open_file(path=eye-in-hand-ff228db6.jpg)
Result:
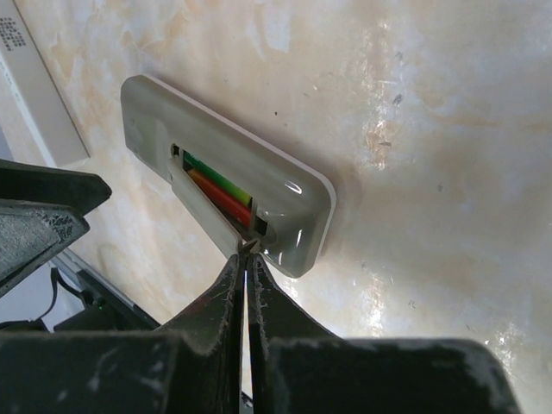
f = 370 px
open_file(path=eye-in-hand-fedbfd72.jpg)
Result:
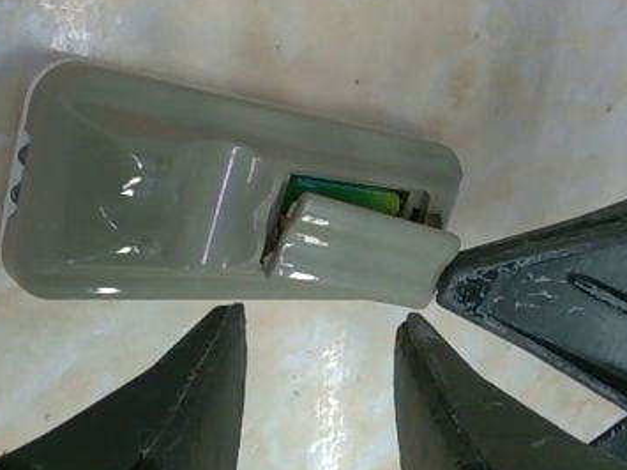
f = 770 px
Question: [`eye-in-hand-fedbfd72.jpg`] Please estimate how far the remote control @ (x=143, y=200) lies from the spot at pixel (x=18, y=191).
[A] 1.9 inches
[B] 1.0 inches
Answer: [B] 1.0 inches

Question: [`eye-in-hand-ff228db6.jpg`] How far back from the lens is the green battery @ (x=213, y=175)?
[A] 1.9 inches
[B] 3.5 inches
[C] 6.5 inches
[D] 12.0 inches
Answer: [C] 6.5 inches

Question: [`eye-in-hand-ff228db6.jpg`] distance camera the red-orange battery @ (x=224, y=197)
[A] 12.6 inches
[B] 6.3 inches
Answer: [B] 6.3 inches

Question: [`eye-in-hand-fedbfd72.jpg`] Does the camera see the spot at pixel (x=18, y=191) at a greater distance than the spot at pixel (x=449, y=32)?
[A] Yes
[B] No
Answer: [B] No

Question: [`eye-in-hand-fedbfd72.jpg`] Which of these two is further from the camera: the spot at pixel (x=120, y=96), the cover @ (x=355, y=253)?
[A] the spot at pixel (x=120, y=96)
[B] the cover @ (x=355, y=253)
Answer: [B] the cover @ (x=355, y=253)

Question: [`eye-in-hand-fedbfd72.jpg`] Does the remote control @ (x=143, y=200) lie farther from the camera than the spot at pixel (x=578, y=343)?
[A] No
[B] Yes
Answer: [A] No

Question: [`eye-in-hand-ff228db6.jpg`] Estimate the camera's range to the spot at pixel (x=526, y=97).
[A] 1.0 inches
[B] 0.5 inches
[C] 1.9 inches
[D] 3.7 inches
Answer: [D] 3.7 inches

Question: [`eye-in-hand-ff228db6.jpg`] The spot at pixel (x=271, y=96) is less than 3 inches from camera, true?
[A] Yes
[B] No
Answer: [B] No

